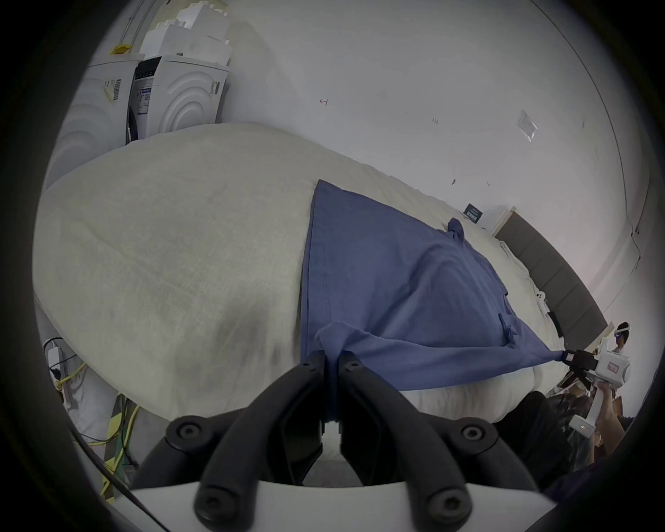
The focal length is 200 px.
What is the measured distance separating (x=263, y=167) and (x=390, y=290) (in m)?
0.392

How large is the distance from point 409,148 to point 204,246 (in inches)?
49.34

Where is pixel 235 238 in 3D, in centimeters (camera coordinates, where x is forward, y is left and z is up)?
(23.0, 12.4, 3.6)

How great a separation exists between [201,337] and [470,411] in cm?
33.8

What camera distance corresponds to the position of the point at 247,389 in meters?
0.129

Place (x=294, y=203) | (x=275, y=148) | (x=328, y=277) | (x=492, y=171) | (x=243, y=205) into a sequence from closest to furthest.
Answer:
(x=328, y=277) → (x=243, y=205) → (x=294, y=203) → (x=275, y=148) → (x=492, y=171)

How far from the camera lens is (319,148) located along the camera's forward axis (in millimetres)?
862

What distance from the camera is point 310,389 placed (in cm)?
7.2

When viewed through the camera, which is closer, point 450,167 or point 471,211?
point 450,167

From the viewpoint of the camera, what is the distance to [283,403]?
0.194 feet

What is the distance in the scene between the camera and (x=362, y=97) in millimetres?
844

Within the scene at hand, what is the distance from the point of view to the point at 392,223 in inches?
16.66

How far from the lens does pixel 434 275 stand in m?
0.341

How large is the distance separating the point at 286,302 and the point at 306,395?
137mm

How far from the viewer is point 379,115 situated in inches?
35.73

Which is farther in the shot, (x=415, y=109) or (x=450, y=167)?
(x=450, y=167)

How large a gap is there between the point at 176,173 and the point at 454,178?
147.9 cm

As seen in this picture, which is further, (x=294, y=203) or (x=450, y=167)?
(x=450, y=167)

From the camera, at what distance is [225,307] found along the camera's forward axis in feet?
0.553

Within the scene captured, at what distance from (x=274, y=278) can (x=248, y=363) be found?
99 mm

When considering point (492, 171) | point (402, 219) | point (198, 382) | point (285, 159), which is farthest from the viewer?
point (492, 171)

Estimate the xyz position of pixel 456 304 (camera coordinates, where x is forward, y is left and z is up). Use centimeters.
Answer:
(31.1, -22.6, -7.0)

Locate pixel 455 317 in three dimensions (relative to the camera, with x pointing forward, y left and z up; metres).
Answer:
(0.288, -0.210, -0.087)
